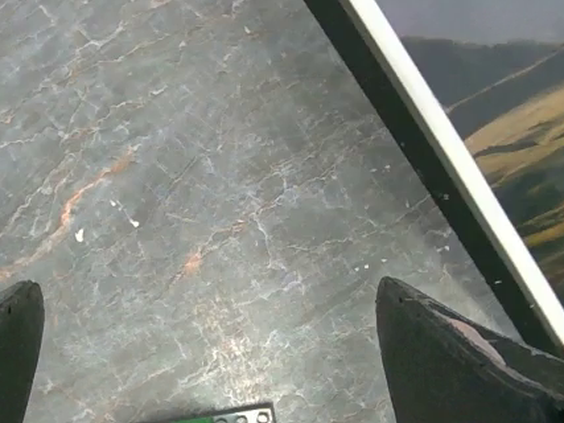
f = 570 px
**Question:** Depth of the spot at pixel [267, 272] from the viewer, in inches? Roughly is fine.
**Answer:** 18in

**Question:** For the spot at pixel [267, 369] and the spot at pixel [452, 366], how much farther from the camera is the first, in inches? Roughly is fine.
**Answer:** 13in

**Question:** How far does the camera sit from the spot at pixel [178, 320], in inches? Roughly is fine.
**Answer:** 18in

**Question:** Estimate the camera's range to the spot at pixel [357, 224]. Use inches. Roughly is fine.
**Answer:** 18in

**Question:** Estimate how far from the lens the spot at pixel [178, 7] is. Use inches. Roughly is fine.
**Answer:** 18in

